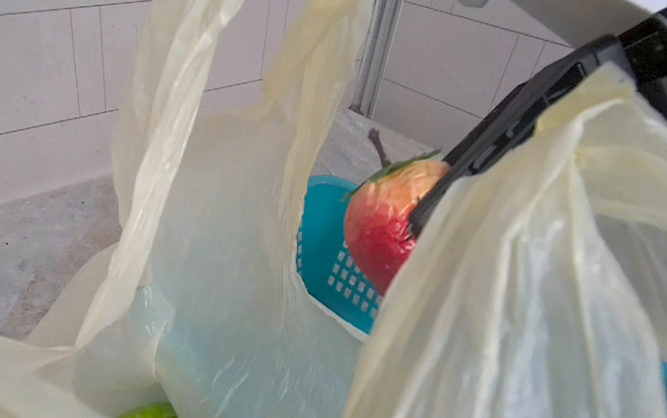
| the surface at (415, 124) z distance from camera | 90.3 cm |
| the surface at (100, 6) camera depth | 53.2 cm |
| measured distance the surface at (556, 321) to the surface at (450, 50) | 80.8 cm |
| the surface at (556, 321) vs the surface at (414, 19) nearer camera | the surface at (556, 321) |
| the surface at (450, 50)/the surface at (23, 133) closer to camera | the surface at (23, 133) |
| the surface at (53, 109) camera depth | 53.7 cm |
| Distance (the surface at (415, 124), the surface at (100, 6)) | 54.0 cm |
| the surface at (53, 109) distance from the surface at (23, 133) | 4.4 cm |
